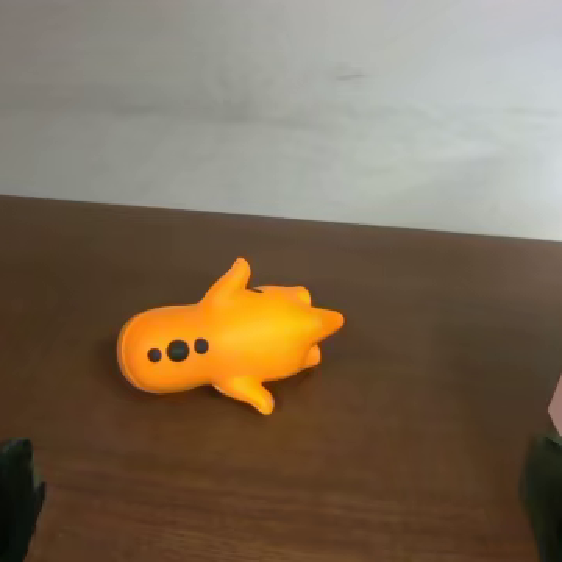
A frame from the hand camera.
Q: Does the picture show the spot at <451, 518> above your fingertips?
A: nope
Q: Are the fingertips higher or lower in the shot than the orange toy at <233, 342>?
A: lower
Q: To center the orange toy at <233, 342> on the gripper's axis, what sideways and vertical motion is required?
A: 1.3 inches to the left, then 4.2 inches down
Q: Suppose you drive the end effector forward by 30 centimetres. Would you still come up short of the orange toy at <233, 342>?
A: nope
